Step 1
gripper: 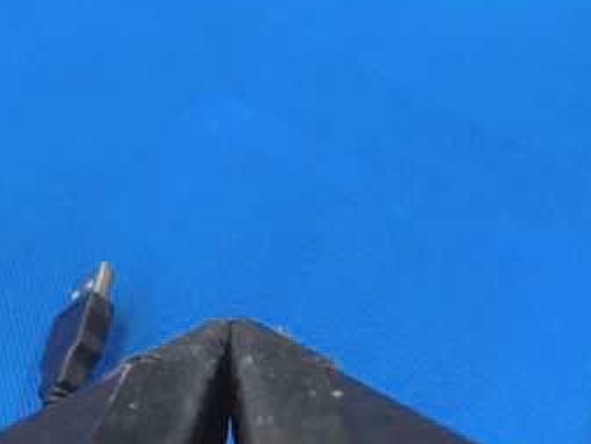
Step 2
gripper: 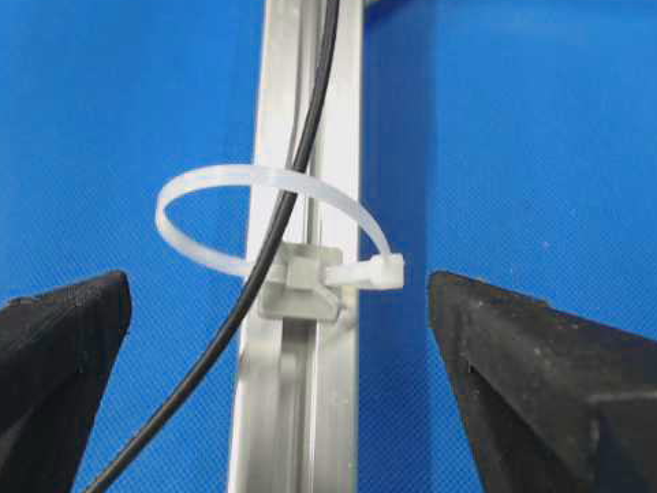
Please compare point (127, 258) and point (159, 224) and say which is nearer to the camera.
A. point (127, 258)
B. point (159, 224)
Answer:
B
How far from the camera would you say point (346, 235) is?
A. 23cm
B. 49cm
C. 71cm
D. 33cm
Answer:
A
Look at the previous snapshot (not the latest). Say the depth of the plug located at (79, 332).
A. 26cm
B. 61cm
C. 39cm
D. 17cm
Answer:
A
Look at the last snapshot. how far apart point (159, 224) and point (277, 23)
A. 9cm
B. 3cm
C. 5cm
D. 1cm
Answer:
A
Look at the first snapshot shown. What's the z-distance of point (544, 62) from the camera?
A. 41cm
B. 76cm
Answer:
A
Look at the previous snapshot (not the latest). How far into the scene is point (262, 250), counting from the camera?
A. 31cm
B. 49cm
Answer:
A
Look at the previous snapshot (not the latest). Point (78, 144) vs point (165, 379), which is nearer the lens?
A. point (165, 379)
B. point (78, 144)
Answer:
A
